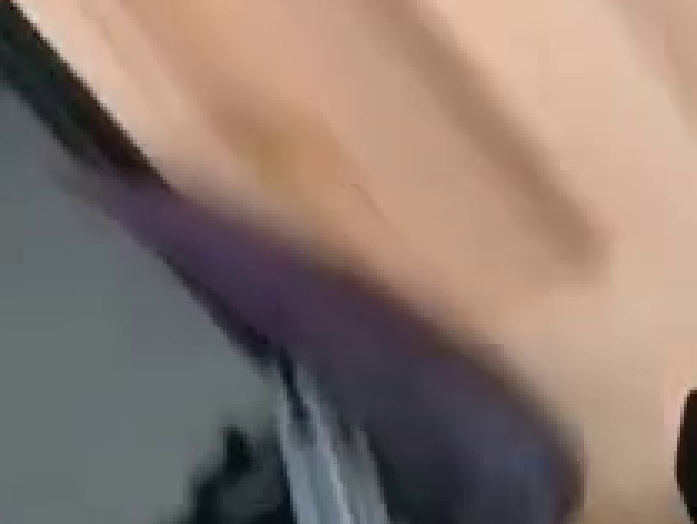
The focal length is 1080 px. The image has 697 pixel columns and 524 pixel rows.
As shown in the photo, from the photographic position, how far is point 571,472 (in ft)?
1.039

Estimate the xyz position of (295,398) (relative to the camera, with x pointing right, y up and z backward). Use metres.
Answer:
(-0.017, -0.042, -0.333)

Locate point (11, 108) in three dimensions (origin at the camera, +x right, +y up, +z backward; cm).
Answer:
(-10.3, 4.7, -32.1)

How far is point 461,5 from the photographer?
0.873 ft

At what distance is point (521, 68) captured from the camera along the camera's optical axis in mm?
270

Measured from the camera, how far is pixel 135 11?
11.46 inches

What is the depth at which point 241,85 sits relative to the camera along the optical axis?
0.294 metres

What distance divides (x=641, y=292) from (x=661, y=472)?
0.061 metres

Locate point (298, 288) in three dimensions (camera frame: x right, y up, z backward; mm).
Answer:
(-15, -7, -303)

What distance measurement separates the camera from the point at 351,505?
0.314m

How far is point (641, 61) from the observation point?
0.859ft

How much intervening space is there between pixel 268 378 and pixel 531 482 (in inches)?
3.46

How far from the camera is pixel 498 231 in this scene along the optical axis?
296 mm

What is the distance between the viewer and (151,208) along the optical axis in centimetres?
30.6
